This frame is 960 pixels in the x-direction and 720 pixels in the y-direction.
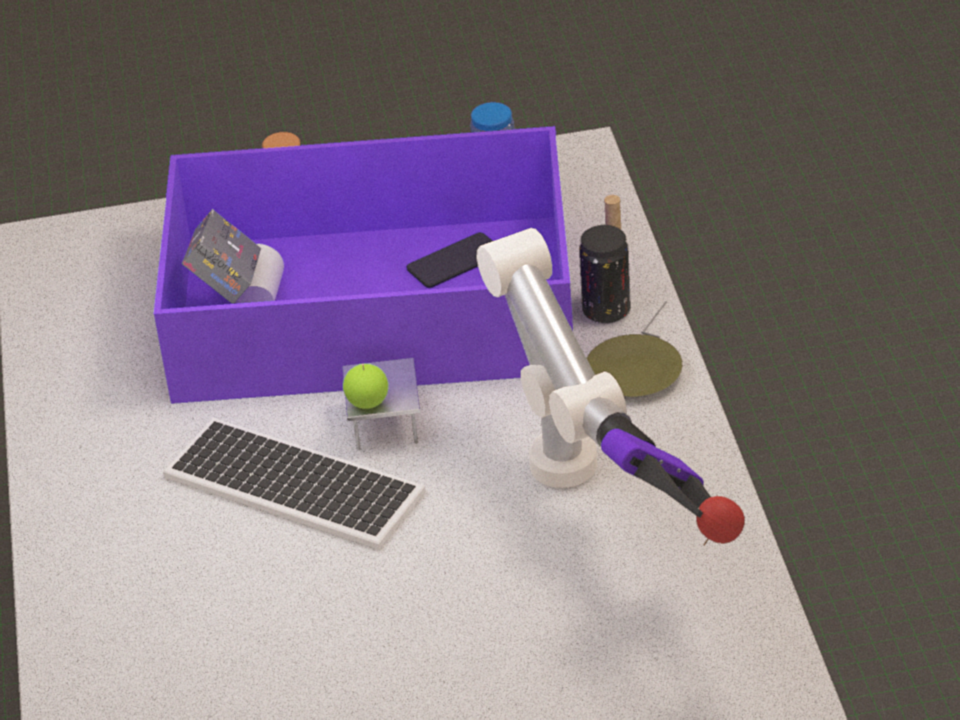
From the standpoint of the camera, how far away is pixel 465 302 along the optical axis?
143.36 inches

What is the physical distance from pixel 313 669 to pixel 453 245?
911 millimetres

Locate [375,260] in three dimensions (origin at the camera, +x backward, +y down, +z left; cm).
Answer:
(-397.7, -15.6, 16.4)

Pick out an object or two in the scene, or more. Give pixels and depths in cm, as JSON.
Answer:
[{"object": "phone", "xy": [448, 261], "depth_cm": 394.9}, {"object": "jar", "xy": [604, 274], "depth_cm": 375.3}]

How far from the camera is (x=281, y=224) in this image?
4025mm

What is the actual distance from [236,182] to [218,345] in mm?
391

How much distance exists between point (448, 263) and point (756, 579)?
834 mm

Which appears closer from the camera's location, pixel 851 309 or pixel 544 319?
pixel 544 319

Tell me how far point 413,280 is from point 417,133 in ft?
5.467

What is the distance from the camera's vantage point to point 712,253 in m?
5.145

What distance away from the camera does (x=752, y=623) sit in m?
3.313

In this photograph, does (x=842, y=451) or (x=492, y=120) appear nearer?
(x=492, y=120)

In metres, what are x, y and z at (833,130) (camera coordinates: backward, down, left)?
(-5.454, -0.494, -0.762)

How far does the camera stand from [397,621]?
3361 mm

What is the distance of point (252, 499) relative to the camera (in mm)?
3547

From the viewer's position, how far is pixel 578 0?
593.8 cm

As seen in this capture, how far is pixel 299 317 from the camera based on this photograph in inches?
143.65

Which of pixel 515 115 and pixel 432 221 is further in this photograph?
pixel 515 115
